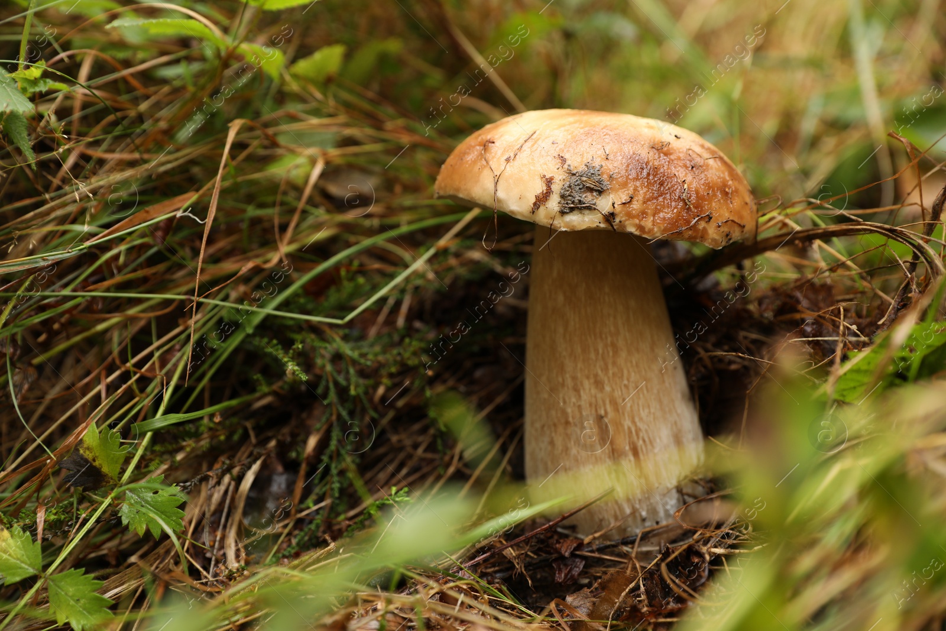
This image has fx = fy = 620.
Question: Work out how long the mushroom at column 605, row 294 is.
(A) 0.097 m
(B) 0.136 m
Answer: (B) 0.136 m

Question: how wide the mushroom stem at column 605, row 382 is?
(A) 0.075 m
(B) 0.051 m
Answer: (B) 0.051 m

Question: Along its longest axis, how long is the green leaf at column 171, row 28?
(A) 0.038 m
(B) 0.008 m
(C) 0.023 m
(D) 0.014 m
Answer: (A) 0.038 m

Question: how long is the mushroom stem at column 605, row 382 actually, not in the image
(A) 0.215 m
(B) 0.146 m
(C) 0.099 m
(D) 0.067 m
Answer: (C) 0.099 m

Question: The mushroom at column 605, row 294 — depth?
(A) 0.202 m
(B) 0.399 m
(C) 0.284 m
(D) 0.562 m
Answer: (A) 0.202 m

